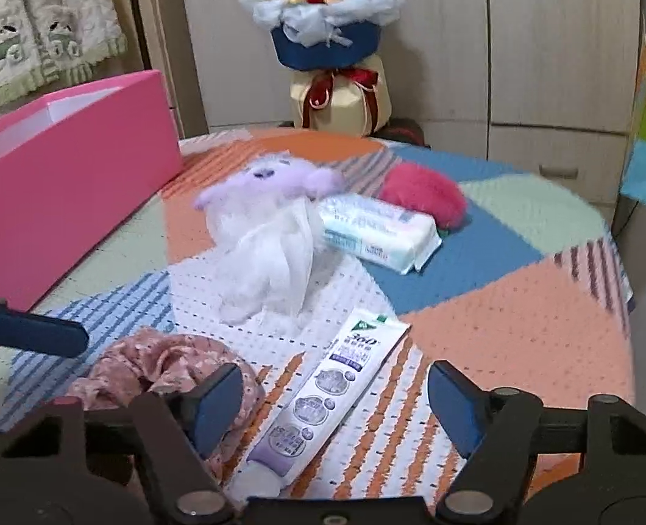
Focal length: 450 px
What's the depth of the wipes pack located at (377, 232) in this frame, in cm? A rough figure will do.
29 centimetres.

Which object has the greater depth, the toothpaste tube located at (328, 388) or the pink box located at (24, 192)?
The pink box.

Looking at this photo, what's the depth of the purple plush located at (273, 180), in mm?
321 millimetres.

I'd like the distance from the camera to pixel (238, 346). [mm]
247 millimetres.

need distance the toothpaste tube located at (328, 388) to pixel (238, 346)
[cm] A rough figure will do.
7 centimetres.

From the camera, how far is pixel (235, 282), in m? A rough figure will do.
0.26 metres.

